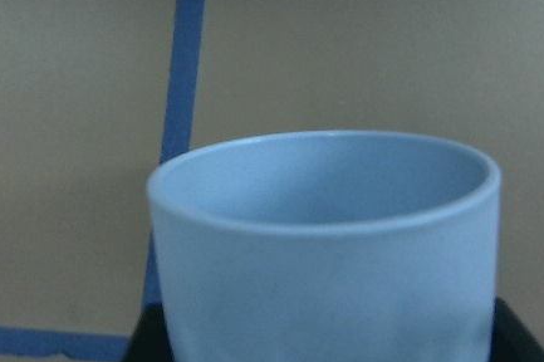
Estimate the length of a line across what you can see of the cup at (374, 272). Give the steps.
Actual size ≈ 7.7 cm
Endpoints: (160, 272), (494, 272)
Size in the image = 494 - 160 = 334 px
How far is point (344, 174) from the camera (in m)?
0.182
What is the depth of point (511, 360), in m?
0.125
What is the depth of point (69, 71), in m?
0.203
